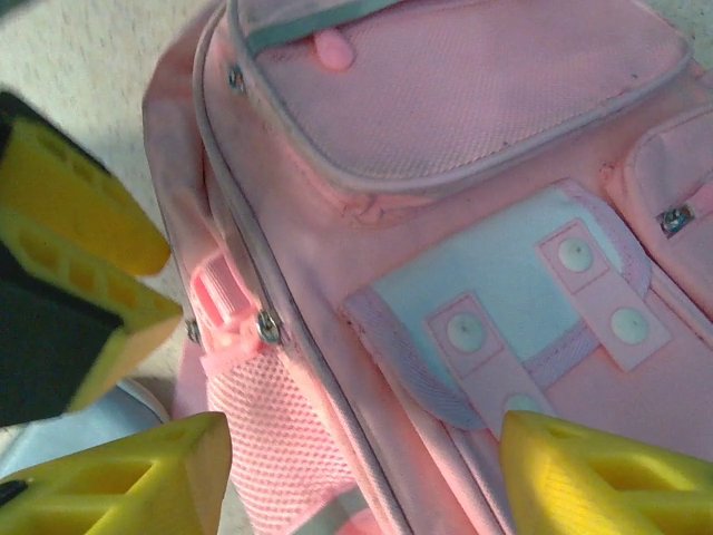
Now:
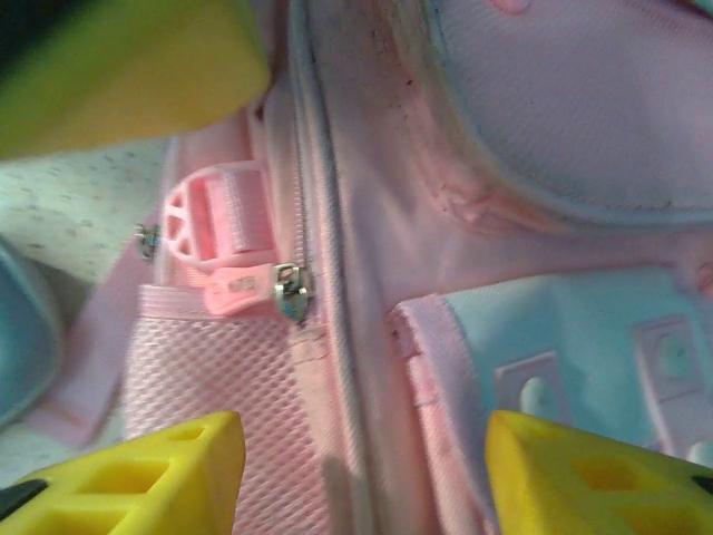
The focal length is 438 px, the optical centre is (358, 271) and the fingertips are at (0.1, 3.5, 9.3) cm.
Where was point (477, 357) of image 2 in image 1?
[405, 317]
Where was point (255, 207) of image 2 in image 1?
[230, 281]
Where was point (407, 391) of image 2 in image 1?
[367, 356]
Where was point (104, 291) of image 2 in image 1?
[182, 378]
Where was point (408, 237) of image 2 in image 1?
[333, 254]
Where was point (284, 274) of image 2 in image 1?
[257, 316]
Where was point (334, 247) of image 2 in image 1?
[281, 284]
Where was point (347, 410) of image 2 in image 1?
[326, 386]
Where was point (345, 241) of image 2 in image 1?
[286, 277]
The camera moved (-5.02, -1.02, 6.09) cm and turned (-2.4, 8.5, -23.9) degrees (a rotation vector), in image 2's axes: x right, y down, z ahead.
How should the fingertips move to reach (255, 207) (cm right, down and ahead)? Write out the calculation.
Same point in image 1: (230, 281)
Lens distortion: small
With the camera's turn undone = (230, 281) rotated by (2.4, -8.5, 23.9) degrees = (169, 193)
Shift in x = 169 - 255 = -86 px
Pixels from centre = 169 - 358 = -189 px
Depth = (focal length * move right - pixels from centre * move ahead) / shift = (438 * (-5.02) - (-189) * 6.09) / (-86) = (-2198.76 - (-1151.01)) / (-86) = -1047.75 / (-86) = 12.2 cm
Right of the camera = (x - centre x) * depth / focal length = (255 - 358) * 12.2 / 438 = -2.9 cm
Down from the camera = (y - centre y) * depth / focal length = (207 - 271) * 12.2 / 438 = -1.8 cm
From the fingertips = (right, down, depth) - fingertips = (-2.9, -1.8, 12.2) - (0.1, 3.5, 9.3) = (-3.0, -5.3, 2.9) cm
If I closed now, would that point be between the fingertips? no
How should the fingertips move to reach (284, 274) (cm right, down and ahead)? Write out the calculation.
Same point in image 1: (257, 316)
Lens distortion: small
With the camera's turn undone = (257, 316) rotated by (2.4, -8.5, 23.9) degrees = (181, 239)
Shift in x = 181 - 284 = -103 px
Pixels from centre = 181 - 358 = -177 px
Depth = (focal length * move right - pixels from centre * move ahead) / shift = (438 * (-5.02) - (-177) * 6.09) / (-103) = (-2198.76 - (-1077.93)) / (-103) = -1120.83 / (-103) = 10.9 cm
Right of the camera = (x - centre x) * depth / focal length = (284 - 358) * 10.9 / 438 = -1.8 cm
Down from the camera = (y - centre y) * depth / focal length = (274 - 271) * 10.9 / 438 = 0.1 cm
From the fingertips = (right, down, depth) - fingertips = (-1.8, 0.1, 10.9) - (0.1, 3.5, 9.3) = (-1.9, -3.4, 1.6) cm
If I closed now, would that point be between the fingertips? no
